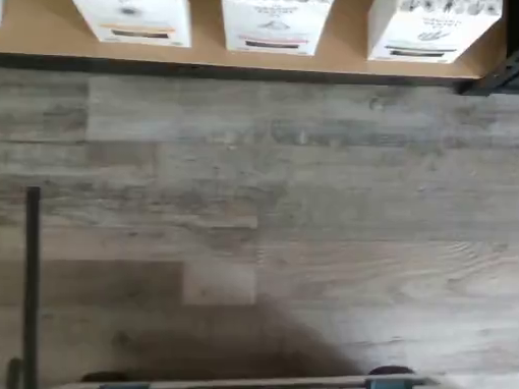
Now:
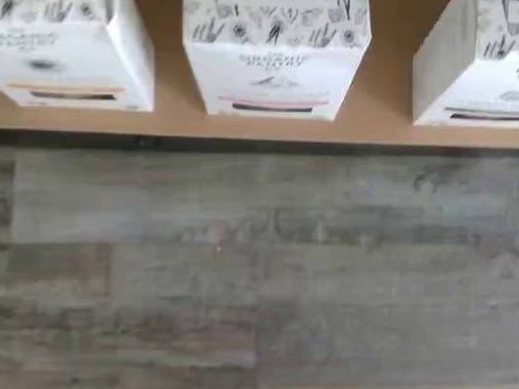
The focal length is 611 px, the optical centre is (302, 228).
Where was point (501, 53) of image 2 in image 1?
[411, 7]
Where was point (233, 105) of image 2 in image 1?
[246, 42]
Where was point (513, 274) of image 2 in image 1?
[436, 168]
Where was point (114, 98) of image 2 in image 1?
[167, 36]
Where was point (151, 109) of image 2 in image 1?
[189, 45]
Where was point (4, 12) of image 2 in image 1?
out of view
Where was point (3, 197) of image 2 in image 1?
[81, 107]
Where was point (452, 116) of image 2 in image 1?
[391, 53]
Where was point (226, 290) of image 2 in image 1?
[237, 176]
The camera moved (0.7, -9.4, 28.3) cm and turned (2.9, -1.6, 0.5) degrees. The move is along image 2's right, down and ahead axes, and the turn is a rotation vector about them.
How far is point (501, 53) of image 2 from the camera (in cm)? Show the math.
Same point in image 1: (411, 7)
Lens distortion: small
With the camera's turn undone = (411, 7) rotated by (-2.9, 1.6, -0.5) degrees = (425, 39)
Parallax in x = 425 - 501 = -76 px
Pixels from centre = 425 - 302 = 123 px
Depth = (focal length * move right - pixels from centre * move ahead) / parallax = (611 * 0.7 - 123 * 28.3) / (-76) = (427.7 - 3480.9) / (-76) = -3053.2 / (-76) = 40.2 cm
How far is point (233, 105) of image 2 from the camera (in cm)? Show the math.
Same point in image 1: (246, 42)
Lens distortion: small
With the camera's turn undone = (246, 42) rotated by (-2.9, 1.6, -0.5) degrees = (262, 76)
Parallax in x = 262 - 233 = 29 px
Pixels from centre = 262 - 302 = -40 px
Depth = (focal length * move right - pixels from centre * move ahead) / parallax = (611 * 0.7 - (-40) * 28.3) / 29 = (427.7 - (-1132)) / 29 = 1559.7 / 29 = 53.8 cm
